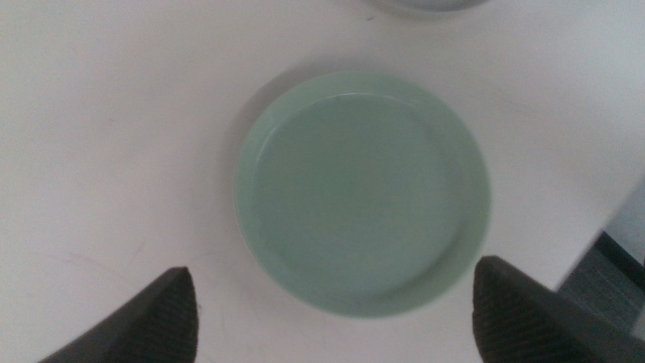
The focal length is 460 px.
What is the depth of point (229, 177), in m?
0.346
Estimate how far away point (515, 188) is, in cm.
38.3
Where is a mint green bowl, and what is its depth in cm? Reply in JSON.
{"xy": [364, 192], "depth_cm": 35.8}
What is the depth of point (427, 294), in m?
0.332
